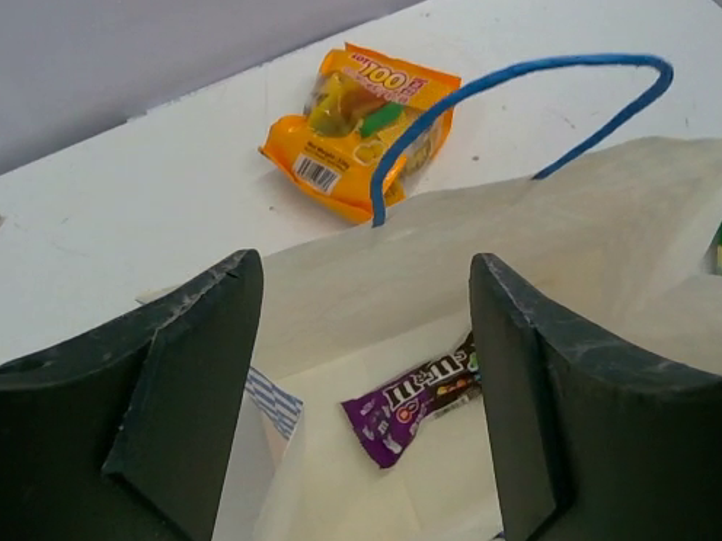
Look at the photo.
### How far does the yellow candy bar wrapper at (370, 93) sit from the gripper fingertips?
39.3 cm

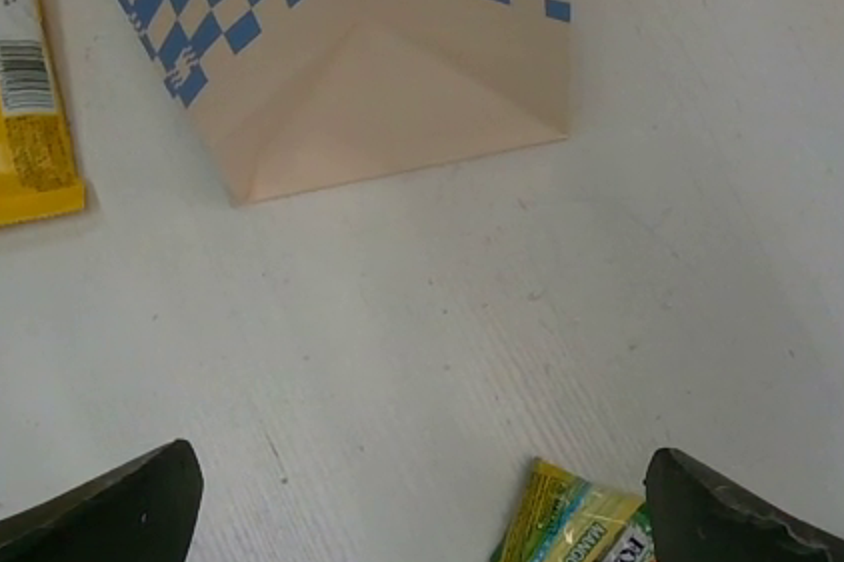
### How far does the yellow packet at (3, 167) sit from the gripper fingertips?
27.8 cm

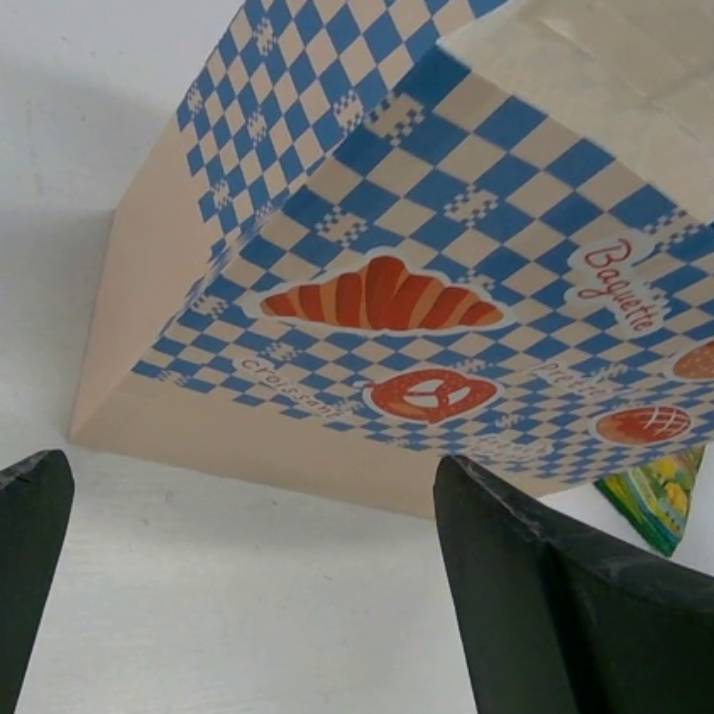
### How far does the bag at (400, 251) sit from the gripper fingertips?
7.8 cm

